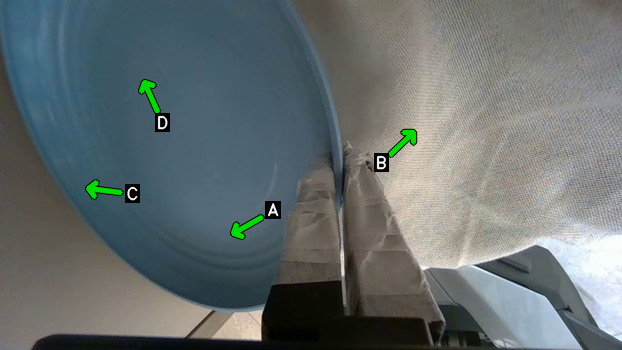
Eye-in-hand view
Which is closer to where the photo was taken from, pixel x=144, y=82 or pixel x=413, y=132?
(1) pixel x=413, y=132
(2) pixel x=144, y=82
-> 1
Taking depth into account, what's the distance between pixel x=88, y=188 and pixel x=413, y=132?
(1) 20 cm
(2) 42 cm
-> 1
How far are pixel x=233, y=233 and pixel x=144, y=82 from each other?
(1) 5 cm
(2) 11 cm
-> 2
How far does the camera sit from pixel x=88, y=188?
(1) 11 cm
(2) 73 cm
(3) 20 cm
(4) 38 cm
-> 3
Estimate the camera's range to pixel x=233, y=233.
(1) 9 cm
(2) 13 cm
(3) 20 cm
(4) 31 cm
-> 3
